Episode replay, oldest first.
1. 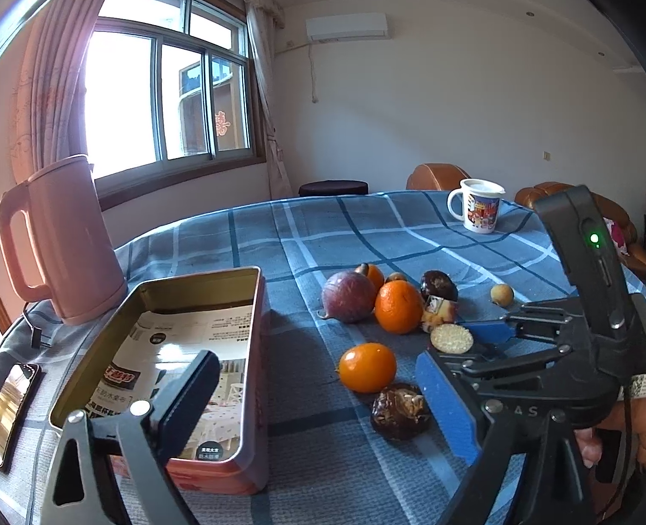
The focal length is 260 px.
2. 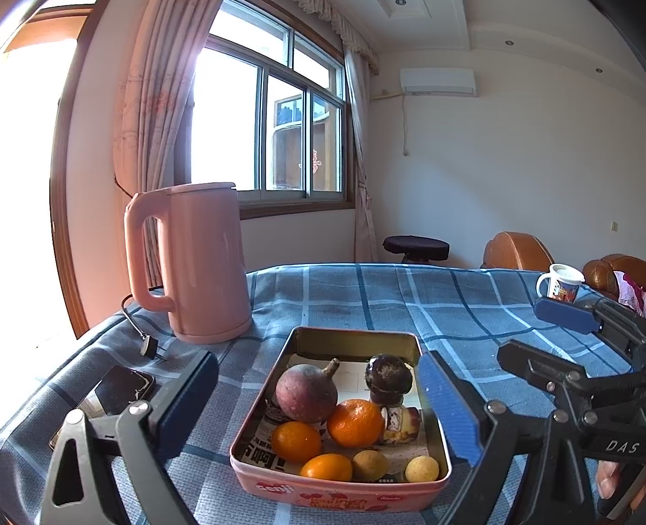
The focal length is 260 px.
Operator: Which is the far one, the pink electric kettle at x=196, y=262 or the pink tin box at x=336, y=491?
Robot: The pink electric kettle.
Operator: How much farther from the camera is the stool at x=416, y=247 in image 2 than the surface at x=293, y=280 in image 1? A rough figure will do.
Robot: 176 centimeters.
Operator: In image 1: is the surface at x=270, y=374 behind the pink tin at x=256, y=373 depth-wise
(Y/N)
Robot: Y.
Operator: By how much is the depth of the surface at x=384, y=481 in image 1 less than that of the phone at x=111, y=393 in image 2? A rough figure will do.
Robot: 9 centimeters.
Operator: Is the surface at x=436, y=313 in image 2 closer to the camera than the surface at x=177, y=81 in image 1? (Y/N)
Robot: Y.
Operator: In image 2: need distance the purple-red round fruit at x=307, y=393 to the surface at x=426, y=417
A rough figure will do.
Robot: About 12 centimeters.
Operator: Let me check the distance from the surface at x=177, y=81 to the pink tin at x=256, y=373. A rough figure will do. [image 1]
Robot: About 190 centimeters.
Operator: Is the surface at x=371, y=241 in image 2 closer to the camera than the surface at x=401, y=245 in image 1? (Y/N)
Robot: N.
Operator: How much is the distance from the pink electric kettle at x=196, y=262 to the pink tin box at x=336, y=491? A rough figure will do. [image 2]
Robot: About 31 centimeters.
